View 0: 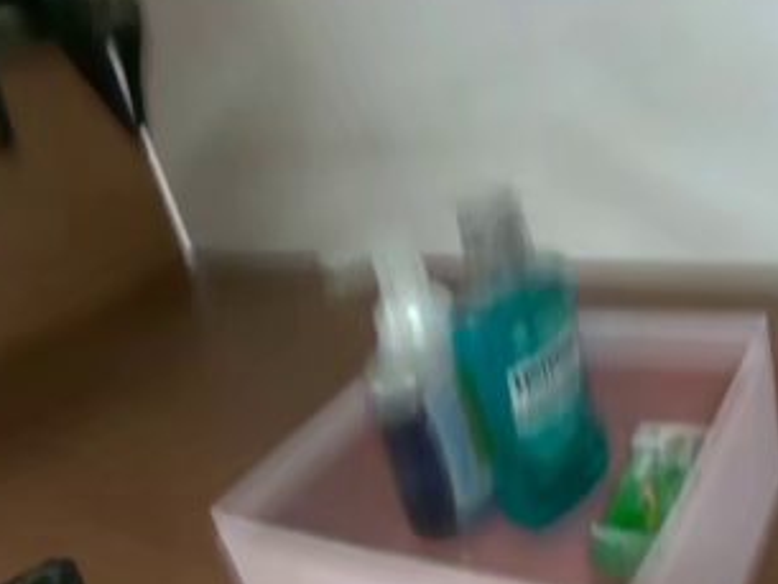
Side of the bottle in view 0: right.
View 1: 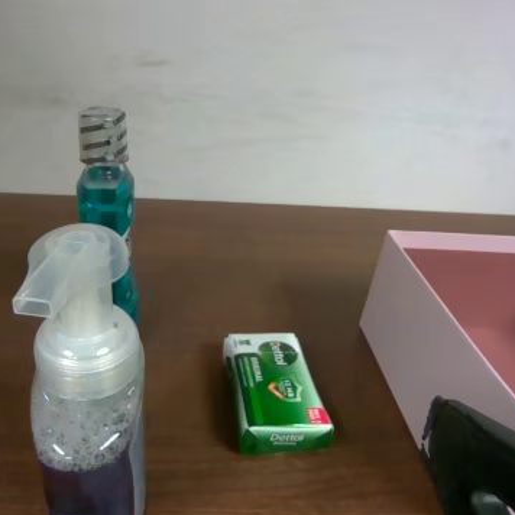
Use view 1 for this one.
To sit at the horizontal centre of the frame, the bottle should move right.
